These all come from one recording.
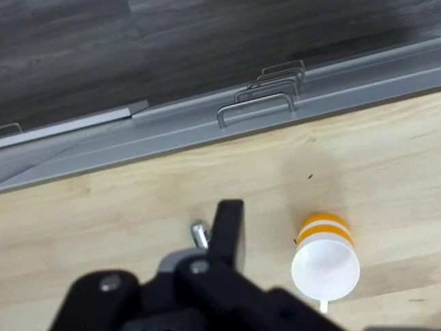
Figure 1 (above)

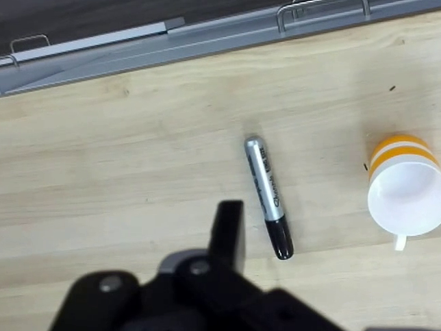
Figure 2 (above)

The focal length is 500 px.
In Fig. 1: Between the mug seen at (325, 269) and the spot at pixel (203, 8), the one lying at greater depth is the spot at pixel (203, 8).
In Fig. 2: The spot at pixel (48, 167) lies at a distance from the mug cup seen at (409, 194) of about 40.2cm.
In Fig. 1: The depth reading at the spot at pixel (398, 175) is 56.4cm.
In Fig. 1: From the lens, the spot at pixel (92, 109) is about 165.8cm away.
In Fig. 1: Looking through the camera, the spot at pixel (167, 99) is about 159.9cm away.
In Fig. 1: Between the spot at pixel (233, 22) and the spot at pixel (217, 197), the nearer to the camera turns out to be the spot at pixel (217, 197).
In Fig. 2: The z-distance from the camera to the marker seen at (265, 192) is 52.3cm.
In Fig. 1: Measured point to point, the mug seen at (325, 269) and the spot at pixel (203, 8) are 114.5cm apart.
